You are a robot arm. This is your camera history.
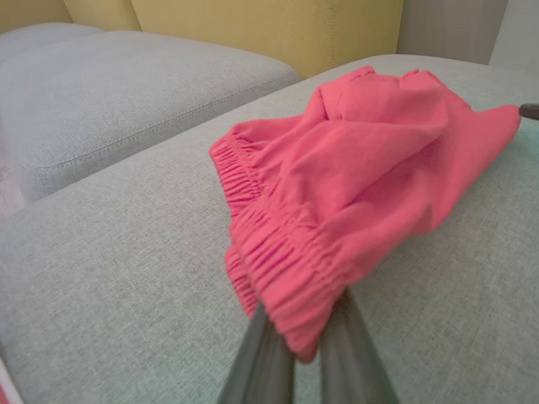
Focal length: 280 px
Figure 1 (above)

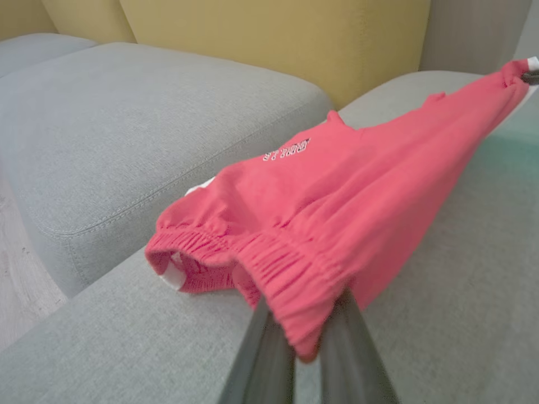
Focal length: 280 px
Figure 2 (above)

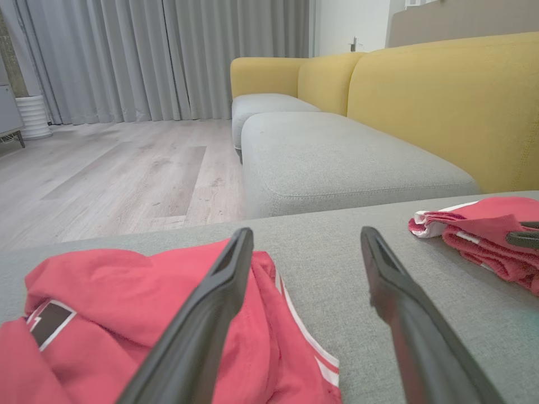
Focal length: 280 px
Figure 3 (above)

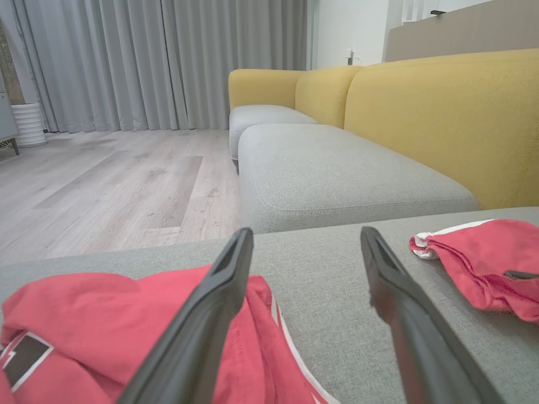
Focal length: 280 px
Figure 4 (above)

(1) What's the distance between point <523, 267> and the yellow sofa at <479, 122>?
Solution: Roughly 0.597 meters
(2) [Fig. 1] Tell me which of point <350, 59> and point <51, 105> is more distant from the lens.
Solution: Point <350, 59>
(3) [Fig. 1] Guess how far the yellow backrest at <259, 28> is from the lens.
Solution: Roughly 0.717 meters
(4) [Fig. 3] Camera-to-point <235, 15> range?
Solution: Roughly 3.080 meters
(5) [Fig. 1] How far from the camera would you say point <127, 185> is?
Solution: Roughly 0.260 meters
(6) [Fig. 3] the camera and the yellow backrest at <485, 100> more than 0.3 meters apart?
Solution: Yep
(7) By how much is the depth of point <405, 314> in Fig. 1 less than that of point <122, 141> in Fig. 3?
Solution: 2.336 meters
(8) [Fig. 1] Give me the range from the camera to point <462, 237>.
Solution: Roughly 0.156 meters
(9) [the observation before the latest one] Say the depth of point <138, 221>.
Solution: Roughly 1.191 meters
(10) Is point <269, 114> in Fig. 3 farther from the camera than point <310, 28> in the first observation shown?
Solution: Yep
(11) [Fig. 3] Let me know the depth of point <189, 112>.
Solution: Roughly 3.420 meters
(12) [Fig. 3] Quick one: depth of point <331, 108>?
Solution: Roughly 1.716 meters
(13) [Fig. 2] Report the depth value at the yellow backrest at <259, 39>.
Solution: Roughly 0.695 meters
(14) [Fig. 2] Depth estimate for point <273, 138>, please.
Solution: Roughly 0.491 meters
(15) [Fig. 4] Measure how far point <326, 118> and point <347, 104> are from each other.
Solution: Roughly 0.266 meters
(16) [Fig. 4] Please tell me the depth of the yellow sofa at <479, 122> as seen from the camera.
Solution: Roughly 0.656 meters
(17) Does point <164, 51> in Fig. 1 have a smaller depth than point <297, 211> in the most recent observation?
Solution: Nope
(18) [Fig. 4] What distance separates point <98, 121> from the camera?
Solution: Roughly 3.282 meters
